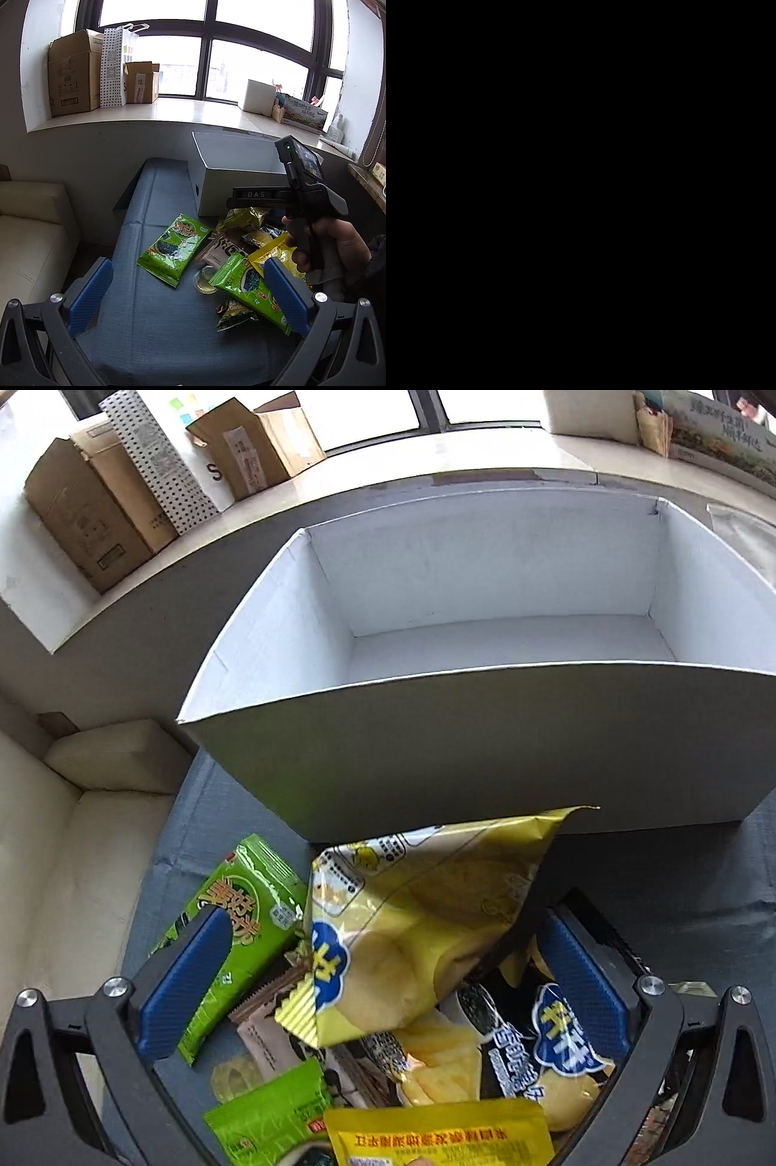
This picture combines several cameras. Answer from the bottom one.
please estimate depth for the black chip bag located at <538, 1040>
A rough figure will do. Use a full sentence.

The photo places the black chip bag located at <538, 1040> at a depth of 4in.

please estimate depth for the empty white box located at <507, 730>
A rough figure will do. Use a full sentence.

The photo places the empty white box located at <507, 730> at a depth of 5in.

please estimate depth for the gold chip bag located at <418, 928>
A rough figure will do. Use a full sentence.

The photo places the gold chip bag located at <418, 928> at a depth of 4in.

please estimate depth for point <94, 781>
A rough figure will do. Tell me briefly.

The photo places point <94, 781> at a depth of 31in.

